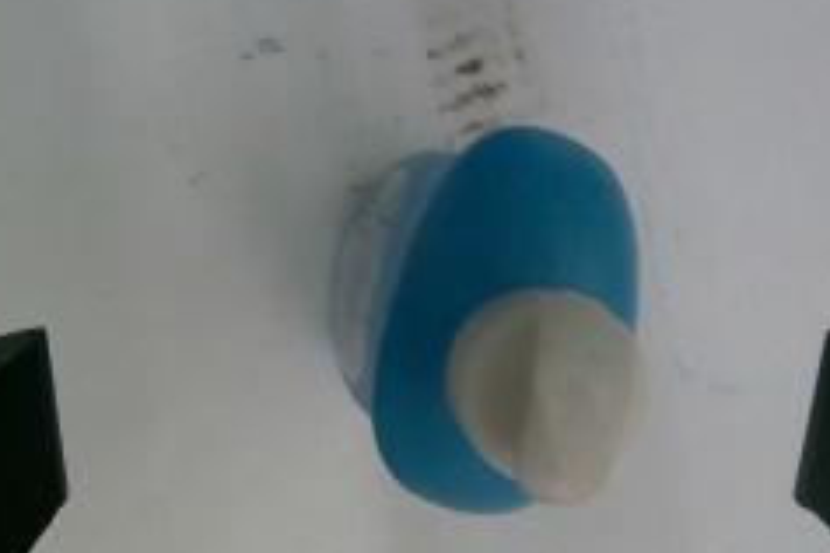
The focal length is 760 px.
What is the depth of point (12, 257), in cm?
29.7
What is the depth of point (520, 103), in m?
0.309
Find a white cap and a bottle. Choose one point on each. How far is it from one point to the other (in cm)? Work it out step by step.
White cap: at (544, 372), depth ≈ 11.9 cm
Bottle: at (485, 299), depth ≈ 14.1 cm
Offset across the image ≈ 1.3 cm
Depth offset = 14.1 − 11.9 = 2.2 cm
Distance = √(offset across the image² + depth offset²) = √(1.3² + 2.2²) = 2.6 cm
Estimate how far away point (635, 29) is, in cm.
31.0
